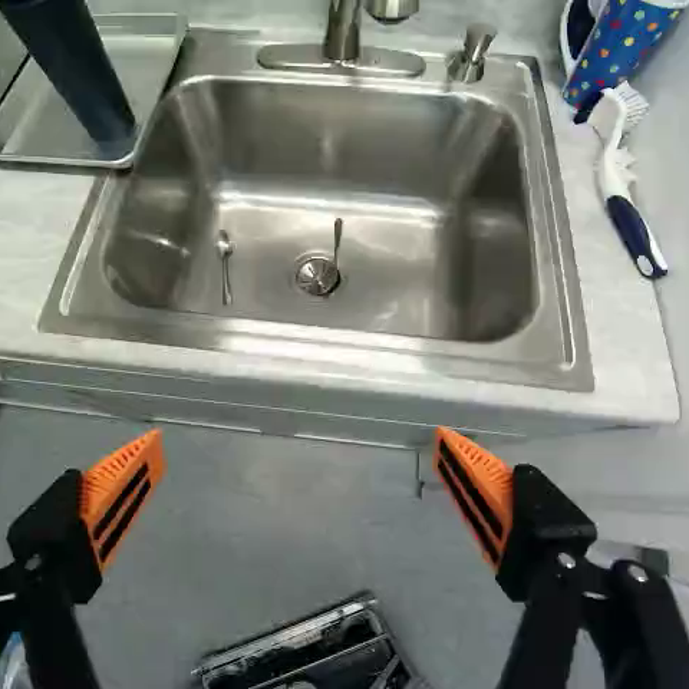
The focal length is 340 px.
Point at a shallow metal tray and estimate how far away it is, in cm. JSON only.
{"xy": [22, 128], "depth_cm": 50.0}
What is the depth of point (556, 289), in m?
0.407
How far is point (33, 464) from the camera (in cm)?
118.6
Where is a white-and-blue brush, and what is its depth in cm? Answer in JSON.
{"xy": [620, 185], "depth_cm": 42.6}
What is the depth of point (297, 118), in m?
0.585
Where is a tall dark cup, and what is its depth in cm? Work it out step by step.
Pixel: (71, 65)
Endpoints: (51, 83), (103, 47)
Size in the image = sqrt((103 - 51)**2 + (83 - 47)**2) = 63 px
Actual size ~ 7.7 cm
Depth = focal length * actual size / size in the image = 340 * 7.7 / 63 = 41.6 cm
